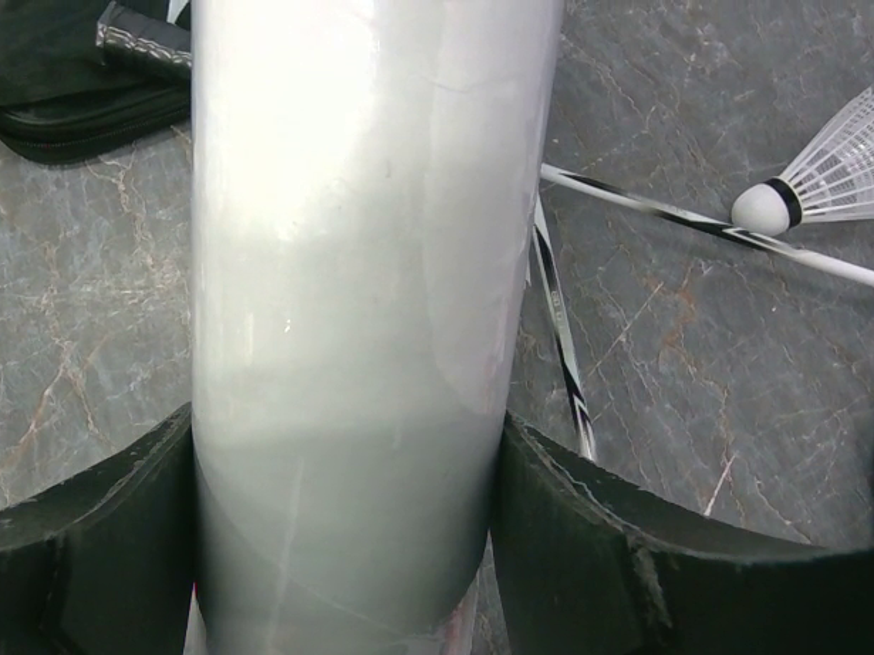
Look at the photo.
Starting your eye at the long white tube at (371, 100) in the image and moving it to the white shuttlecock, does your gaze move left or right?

Right

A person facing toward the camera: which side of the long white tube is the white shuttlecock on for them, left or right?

Left

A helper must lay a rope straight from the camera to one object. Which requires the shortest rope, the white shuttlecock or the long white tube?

The long white tube

